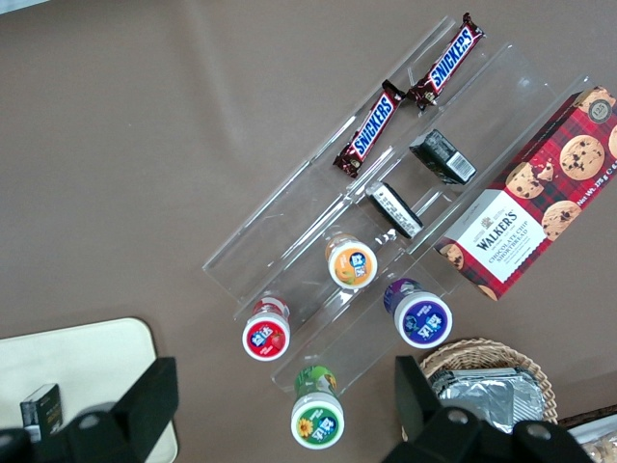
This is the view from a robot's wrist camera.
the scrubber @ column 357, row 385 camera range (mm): Not in the image
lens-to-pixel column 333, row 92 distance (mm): 549
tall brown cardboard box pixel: No tall brown cardboard box visible
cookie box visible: Yes
